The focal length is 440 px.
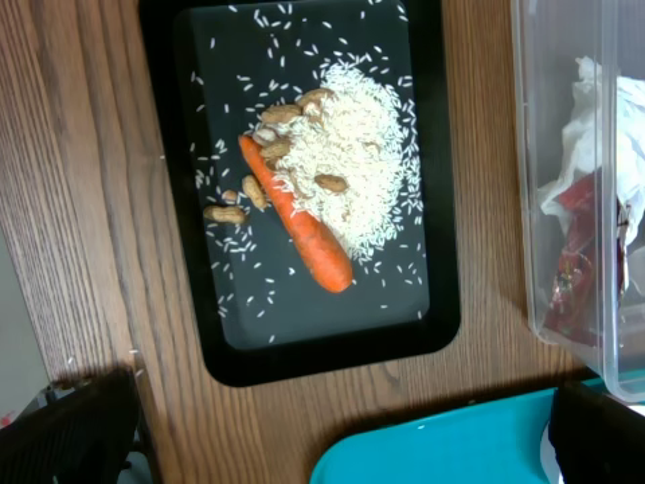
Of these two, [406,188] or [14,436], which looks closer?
[14,436]

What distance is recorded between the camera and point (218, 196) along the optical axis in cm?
31.6

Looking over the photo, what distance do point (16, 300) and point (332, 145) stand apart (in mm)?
246

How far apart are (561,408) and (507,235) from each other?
28.3 centimetres

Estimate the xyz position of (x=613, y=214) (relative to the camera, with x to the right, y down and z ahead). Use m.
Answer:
(0.171, -0.016, 0.246)

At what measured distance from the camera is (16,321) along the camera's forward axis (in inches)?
12.47

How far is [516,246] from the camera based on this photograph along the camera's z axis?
353mm

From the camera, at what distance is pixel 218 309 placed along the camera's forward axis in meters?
0.331

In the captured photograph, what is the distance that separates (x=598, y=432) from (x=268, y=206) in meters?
0.266

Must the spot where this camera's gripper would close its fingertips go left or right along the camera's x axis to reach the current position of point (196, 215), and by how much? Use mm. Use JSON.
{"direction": "left", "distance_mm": 93}

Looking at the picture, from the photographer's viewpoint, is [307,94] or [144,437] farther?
[144,437]

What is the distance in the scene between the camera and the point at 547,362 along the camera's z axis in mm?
376

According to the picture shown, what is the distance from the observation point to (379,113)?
1.036 feet

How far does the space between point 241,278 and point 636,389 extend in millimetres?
276

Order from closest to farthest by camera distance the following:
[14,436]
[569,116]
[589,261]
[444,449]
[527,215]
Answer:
1. [14,436]
2. [589,261]
3. [569,116]
4. [527,215]
5. [444,449]

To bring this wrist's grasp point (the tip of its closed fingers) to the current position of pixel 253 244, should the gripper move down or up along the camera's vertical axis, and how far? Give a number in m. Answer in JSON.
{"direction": "up", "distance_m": 0.032}

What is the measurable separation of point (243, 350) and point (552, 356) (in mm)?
269

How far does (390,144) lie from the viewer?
32.1 cm

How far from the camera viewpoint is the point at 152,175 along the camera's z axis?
1.017 ft

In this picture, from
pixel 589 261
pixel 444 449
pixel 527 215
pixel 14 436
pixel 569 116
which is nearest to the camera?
pixel 14 436

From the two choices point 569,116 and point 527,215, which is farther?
point 527,215

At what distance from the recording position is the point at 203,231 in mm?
319

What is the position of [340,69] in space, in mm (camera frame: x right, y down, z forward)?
(13, -123, 309)

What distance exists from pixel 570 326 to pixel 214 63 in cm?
32.2

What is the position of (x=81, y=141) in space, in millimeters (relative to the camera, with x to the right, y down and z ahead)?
(-162, -67, 301)

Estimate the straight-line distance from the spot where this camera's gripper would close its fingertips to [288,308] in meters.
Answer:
0.245

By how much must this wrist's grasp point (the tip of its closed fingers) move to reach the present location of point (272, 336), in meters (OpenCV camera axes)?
(-0.043, 0.040, 0.247)
